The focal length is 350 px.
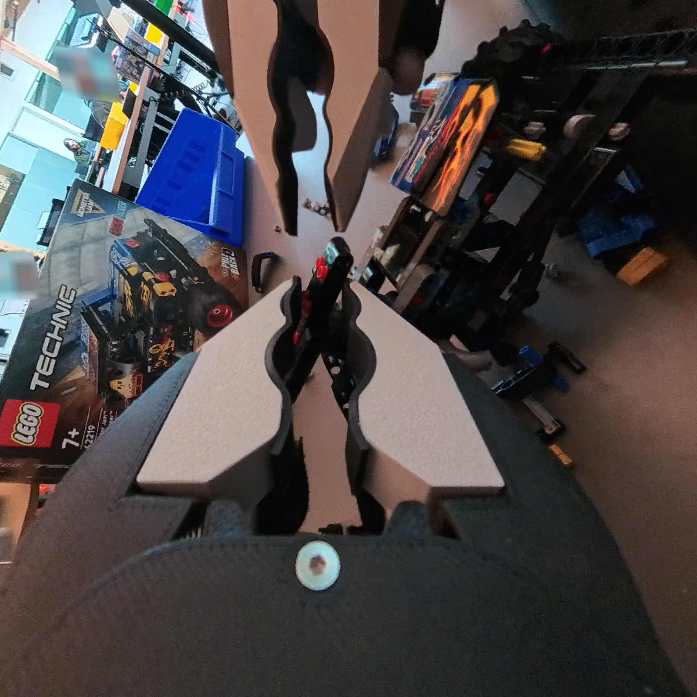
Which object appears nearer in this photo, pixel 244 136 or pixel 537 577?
pixel 537 577

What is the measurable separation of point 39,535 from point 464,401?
82 mm

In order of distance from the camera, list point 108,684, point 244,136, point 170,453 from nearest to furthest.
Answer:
point 108,684 → point 170,453 → point 244,136

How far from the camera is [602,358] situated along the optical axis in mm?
159

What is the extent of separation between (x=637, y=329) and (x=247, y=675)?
175 mm

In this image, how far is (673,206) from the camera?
0.144m

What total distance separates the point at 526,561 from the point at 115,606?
5.8 cm

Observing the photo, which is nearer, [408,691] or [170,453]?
[408,691]

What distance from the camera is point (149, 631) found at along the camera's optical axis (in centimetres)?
4.5

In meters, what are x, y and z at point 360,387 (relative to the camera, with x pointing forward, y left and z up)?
(0.085, -0.002, -0.008)

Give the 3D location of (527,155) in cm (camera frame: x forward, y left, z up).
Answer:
(11.7, -5.8, 6.5)

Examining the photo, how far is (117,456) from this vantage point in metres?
0.067

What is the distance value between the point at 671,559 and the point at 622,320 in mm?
86

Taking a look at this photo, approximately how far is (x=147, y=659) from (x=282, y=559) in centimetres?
1.8

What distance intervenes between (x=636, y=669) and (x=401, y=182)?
131 millimetres

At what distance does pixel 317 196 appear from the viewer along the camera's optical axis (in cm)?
34.5

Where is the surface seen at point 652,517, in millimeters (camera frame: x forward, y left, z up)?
(141, -106, -58)

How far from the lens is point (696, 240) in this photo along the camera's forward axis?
0.138 m

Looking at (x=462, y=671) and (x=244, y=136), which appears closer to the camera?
(x=462, y=671)

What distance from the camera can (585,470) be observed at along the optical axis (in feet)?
0.516

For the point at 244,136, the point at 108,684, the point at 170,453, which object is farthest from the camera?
the point at 244,136

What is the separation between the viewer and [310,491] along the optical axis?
0.266m

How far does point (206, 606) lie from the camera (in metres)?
0.047
